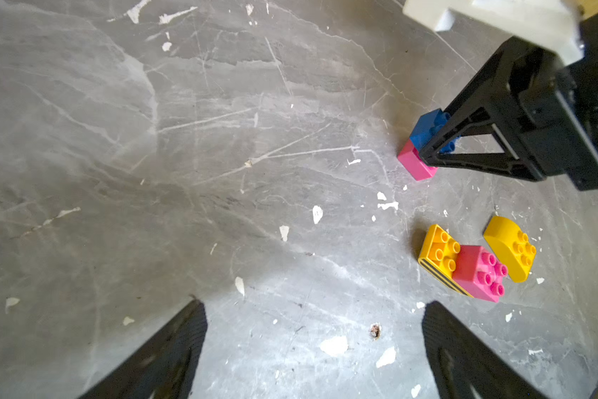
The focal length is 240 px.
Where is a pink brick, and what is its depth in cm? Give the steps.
Pixel: (418, 169)
Opposite edges: (402, 149), (430, 177)
Size in the image = √((430 - 402)² + (177 - 149)²) = 40 px
True size ≈ 3.5 cm
Depth = focal length · true size / size in the image = 240 · 3.5 / 40 = 21.0 cm
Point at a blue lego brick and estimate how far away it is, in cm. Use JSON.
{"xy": [430, 123], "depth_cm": 20.3}
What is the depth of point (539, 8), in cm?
11.6
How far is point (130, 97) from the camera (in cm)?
15.0
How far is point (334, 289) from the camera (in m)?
0.178
